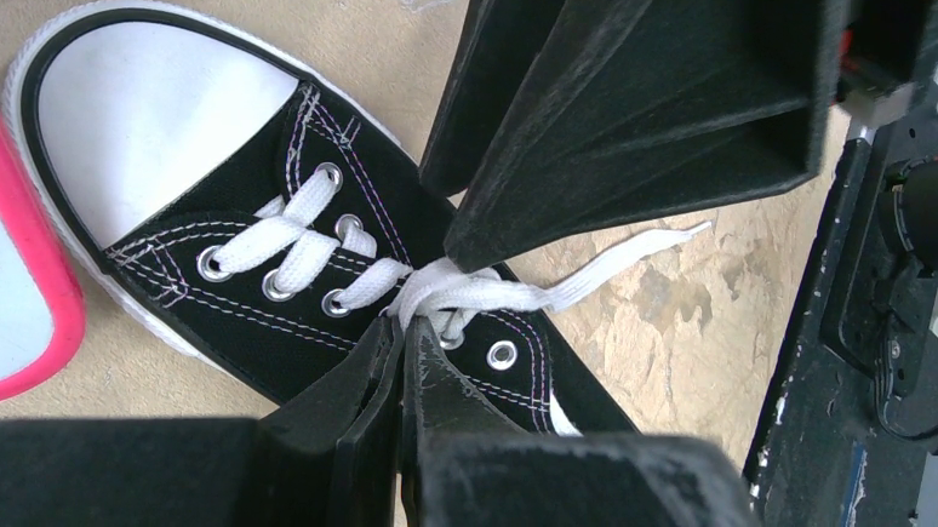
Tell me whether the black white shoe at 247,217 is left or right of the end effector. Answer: Left
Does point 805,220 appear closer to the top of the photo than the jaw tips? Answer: Yes
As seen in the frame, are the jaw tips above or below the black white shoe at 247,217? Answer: Below
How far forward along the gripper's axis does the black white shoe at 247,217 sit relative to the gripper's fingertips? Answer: Approx. 1.3cm
